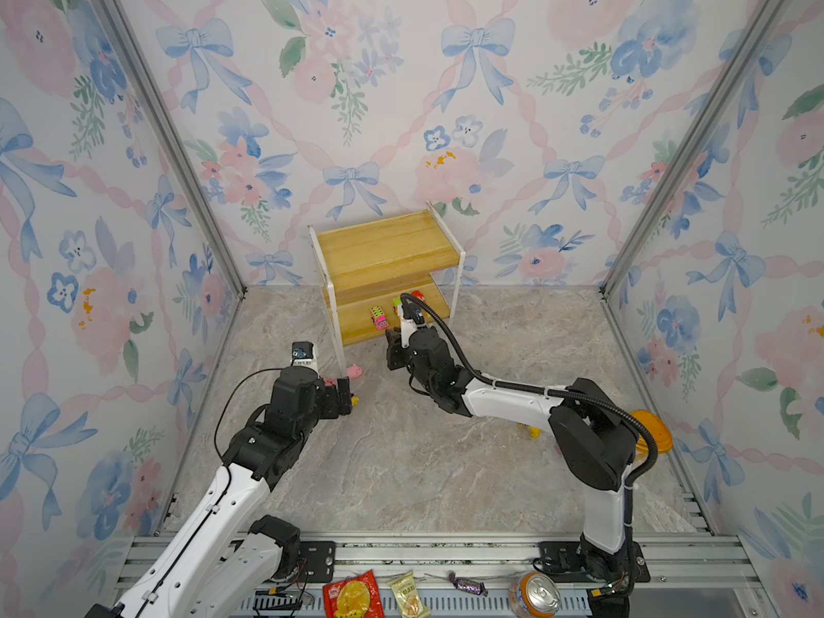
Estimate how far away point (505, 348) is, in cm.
109.7
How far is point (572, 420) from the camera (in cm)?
50.8
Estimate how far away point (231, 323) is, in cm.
120.8
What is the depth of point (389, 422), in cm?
95.0
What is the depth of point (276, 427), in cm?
57.7
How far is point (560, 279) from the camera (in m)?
1.252
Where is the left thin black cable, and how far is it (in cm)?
(229, 474), 49.7 cm
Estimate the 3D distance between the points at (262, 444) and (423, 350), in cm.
30.2
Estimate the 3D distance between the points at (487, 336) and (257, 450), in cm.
75.4
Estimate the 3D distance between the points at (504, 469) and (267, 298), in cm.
85.2
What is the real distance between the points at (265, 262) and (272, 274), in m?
0.050
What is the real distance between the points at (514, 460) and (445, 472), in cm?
16.6
